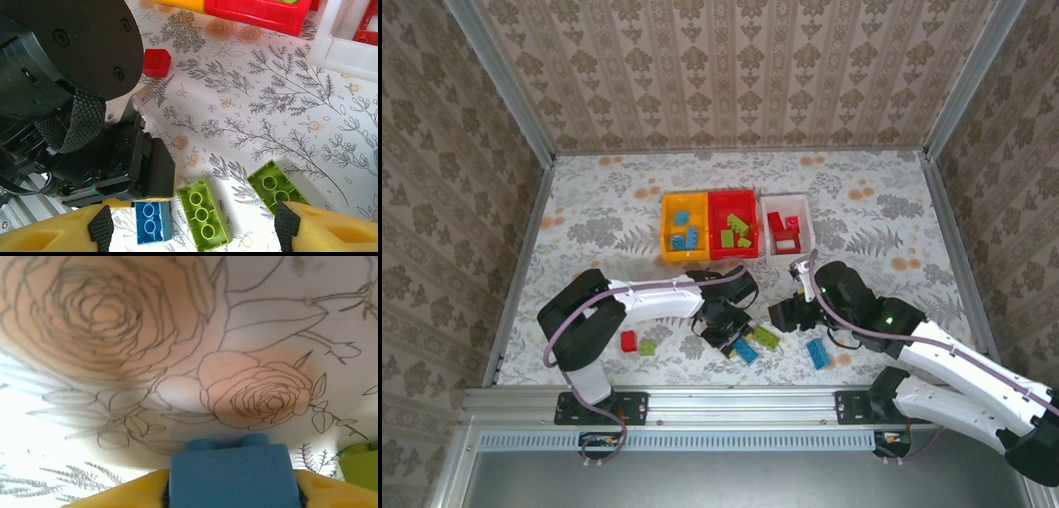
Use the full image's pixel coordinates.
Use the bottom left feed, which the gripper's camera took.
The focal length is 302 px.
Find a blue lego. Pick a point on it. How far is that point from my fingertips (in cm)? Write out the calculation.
Where the fingertips would meet: pixel (232, 482), depth: about 9.4 cm
Blue lego: pixel (233, 492), depth: about 7.0 cm
Ahead = object depth - fingertip depth = 7.0 - 9.4 = -2.4 cm
Right of the fingertips: about 0.0 cm
Down from the fingertips: about -0.7 cm
Total distance = sqrt(ahead^2 + right^2 + down^2) = sqrt((-2.4)^2 + 0.0^2 + (-0.7)^2) = 2.5 cm
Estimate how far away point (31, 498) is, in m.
0.102
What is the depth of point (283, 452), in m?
0.076
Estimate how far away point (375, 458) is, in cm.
9.2
